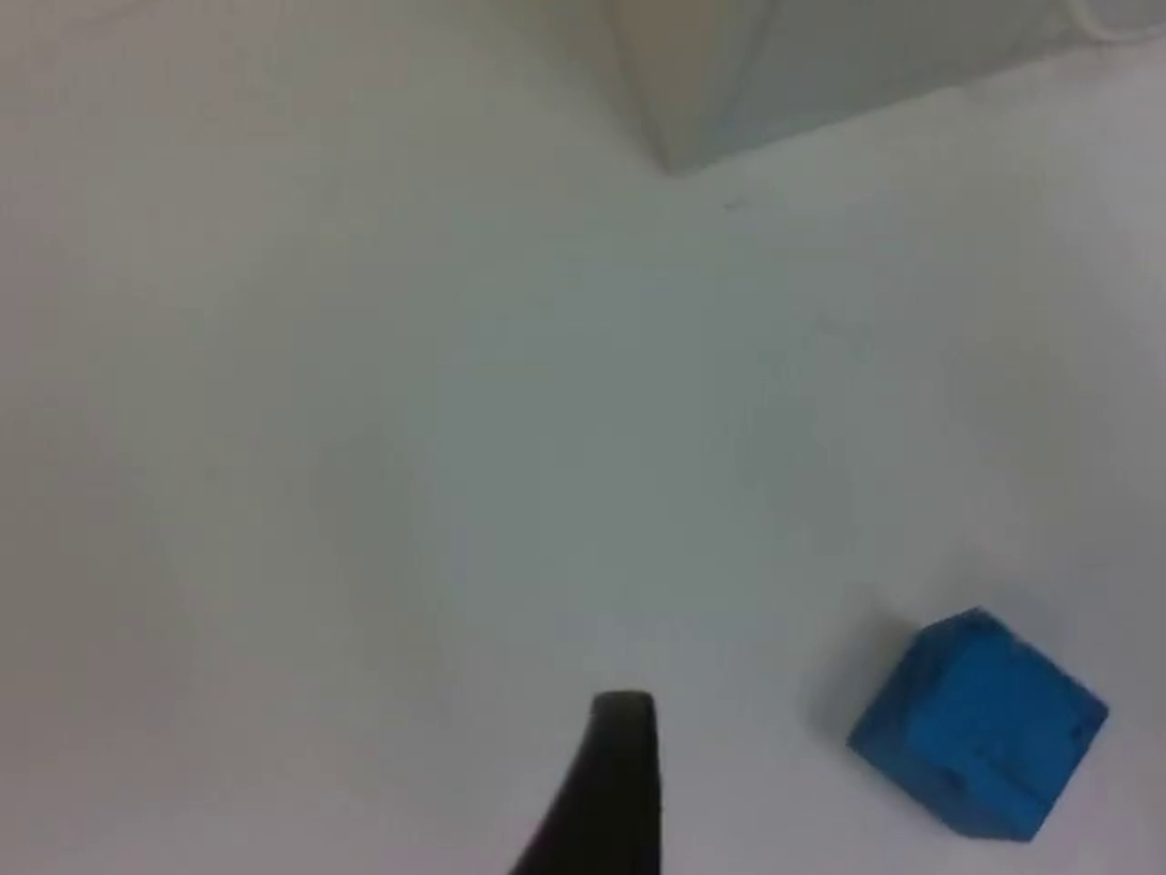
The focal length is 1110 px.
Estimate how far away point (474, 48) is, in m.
0.448
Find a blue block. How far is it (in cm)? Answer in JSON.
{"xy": [977, 724], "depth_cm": 32.8}
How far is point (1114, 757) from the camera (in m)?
0.380
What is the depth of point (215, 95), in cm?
43.3
